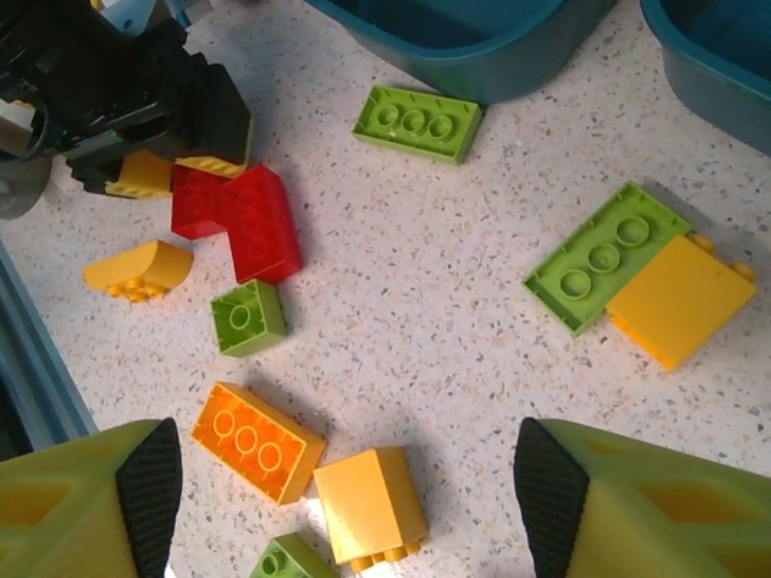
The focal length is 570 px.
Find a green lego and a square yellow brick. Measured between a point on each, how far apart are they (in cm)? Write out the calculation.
Green lego: at (620, 238), depth ~ 23.7 cm
Square yellow brick: at (373, 516), depth ~ 22.7 cm
Difference across the image ~ 15.4 cm
Depth difference = 23.7 - 22.7 = 1.0 cm
Distance = sqrt(difference across the image**2 + depth difference**2) = sqrt(15.4**2 + 1.0**2) = 15.4 cm
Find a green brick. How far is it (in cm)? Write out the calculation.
Location: (245, 314)
Edge pixels: (239, 286), (256, 352)
Apparent size = sqrt((256 - 239)**2 + (352 - 286)**2) = 68 px
Real size ~ 3.6 cm
Depth = focal length * real size / apparent size = 570 * 3.6 / 68 = 30.2 cm
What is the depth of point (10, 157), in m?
0.317
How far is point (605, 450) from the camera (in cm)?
7.6
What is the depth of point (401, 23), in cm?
33.1
